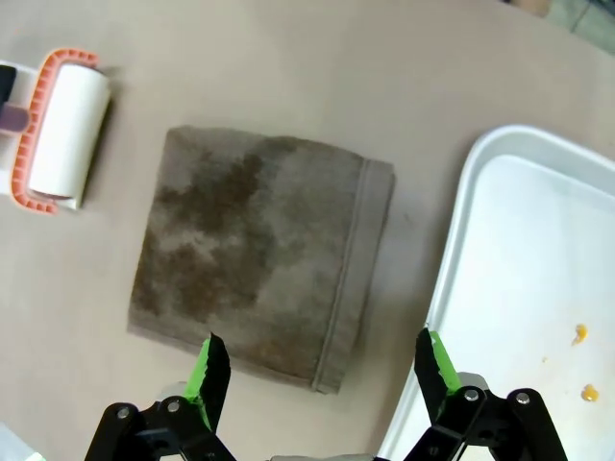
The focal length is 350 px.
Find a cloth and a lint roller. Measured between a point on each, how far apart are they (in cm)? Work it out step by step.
Cloth: pixel (265, 225), depth ≈ 23.4 cm
Lint roller: pixel (54, 106), depth ≈ 21.1 cm
Difference across the image ≈ 19.5 cm
Depth difference = 23.4 - 21.1 = 2.3 cm
Distance = sqrt(difference across the image^2 + depth difference^2) = sqrt(19.5^2 + 2.3^2) = 19.6 cm
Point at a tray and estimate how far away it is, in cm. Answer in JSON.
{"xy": [526, 274], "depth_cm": 21.5}
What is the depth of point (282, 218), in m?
0.23
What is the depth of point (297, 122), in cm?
24.1
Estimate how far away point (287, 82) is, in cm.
24.3
